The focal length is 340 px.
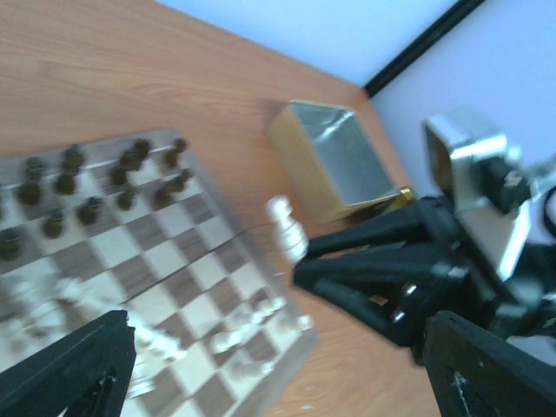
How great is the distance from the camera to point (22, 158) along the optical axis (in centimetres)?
27.0

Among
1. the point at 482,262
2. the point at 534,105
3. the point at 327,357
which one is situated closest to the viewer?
the point at 482,262

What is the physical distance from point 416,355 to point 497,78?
0.733 m

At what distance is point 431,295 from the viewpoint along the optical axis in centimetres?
17.6

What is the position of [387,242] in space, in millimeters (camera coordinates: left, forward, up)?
(-68, 206, -20)

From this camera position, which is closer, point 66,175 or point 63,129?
point 66,175

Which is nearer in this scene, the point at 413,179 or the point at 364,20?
the point at 364,20

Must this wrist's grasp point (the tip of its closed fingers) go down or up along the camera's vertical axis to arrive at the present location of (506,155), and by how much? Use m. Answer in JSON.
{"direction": "up", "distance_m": 0.058}

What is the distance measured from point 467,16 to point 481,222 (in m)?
0.784

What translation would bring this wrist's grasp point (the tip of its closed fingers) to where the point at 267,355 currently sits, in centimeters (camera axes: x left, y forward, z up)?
(0.9, 22.0, -10.1)

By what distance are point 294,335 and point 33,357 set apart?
303mm

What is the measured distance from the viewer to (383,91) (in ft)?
2.965

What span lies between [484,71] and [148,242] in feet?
2.531

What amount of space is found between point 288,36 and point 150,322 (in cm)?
62.0

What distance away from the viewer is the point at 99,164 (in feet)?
1.001

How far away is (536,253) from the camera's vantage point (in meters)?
0.192

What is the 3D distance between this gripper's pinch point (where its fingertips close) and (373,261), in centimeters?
10.0

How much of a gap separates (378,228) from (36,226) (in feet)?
0.800

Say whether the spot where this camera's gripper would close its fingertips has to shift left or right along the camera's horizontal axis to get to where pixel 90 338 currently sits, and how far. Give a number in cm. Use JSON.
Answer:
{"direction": "left", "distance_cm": 4.3}

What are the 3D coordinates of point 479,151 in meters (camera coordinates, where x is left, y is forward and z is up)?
(-0.090, 0.149, 0.026)

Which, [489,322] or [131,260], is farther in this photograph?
[131,260]

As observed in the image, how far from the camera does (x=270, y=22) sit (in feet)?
2.105

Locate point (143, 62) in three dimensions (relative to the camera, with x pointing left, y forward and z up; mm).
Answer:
(170, 437, 190)

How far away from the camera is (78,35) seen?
0.394 meters

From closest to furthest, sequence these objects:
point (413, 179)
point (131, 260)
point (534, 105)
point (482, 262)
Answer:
point (482, 262)
point (131, 260)
point (534, 105)
point (413, 179)

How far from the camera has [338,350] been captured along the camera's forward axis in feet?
1.323

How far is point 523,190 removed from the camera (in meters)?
0.142
